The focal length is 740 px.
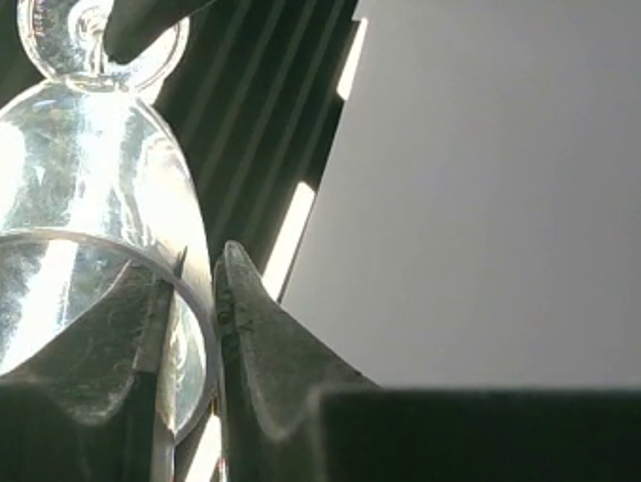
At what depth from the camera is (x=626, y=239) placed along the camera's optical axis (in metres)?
0.76

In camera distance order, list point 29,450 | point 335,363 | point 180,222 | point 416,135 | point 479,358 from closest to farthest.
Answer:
1. point 29,450
2. point 335,363
3. point 180,222
4. point 479,358
5. point 416,135

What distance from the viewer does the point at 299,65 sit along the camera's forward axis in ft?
10.24

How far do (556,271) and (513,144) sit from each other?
15.8 centimetres

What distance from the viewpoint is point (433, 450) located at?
3.4 cm

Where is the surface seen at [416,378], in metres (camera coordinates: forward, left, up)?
(0.810, -0.097, -0.141)

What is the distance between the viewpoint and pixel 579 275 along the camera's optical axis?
0.77 meters

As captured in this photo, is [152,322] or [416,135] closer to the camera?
[152,322]

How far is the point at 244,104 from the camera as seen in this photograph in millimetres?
2835

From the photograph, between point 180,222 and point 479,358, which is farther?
point 479,358

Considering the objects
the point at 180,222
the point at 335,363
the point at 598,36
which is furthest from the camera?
the point at 598,36

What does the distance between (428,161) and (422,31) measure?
0.658 ft

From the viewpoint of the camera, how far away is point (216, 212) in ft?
9.04

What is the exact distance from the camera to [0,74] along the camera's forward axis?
1.97 metres

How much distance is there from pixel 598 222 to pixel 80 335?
746 mm

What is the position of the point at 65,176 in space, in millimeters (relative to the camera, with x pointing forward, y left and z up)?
(130, 46, 12)

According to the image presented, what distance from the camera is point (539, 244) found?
0.80m

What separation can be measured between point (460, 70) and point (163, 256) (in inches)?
33.86

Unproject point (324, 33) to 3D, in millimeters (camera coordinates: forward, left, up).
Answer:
(3253, -16, 921)

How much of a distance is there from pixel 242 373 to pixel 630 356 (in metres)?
0.69

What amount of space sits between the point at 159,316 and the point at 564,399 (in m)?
0.07

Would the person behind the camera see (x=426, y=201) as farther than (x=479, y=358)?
Yes

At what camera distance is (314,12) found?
3.18 meters
